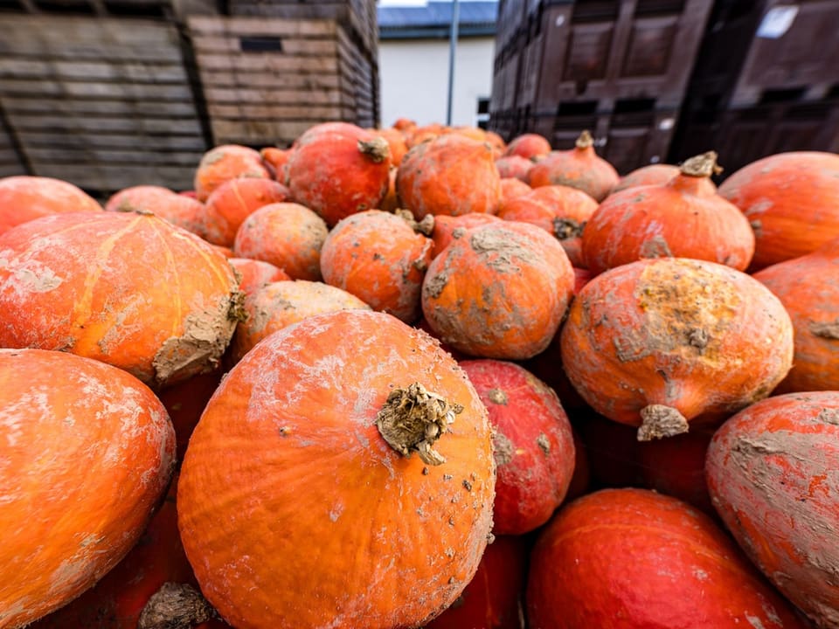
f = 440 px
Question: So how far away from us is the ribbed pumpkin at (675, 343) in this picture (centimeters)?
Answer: From the lens, the ribbed pumpkin at (675, 343) is about 30.8cm away.

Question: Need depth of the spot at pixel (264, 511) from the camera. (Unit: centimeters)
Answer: The spot at pixel (264, 511) is at a depth of 24.3cm.

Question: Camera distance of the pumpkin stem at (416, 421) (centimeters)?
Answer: From the viewpoint of this photo, the pumpkin stem at (416, 421) is 23.1cm away.

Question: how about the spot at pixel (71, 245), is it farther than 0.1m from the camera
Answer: yes

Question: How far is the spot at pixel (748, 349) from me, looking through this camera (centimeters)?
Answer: From the lens, the spot at pixel (748, 349) is about 30.4cm away.

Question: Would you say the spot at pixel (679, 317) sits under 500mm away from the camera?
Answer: yes

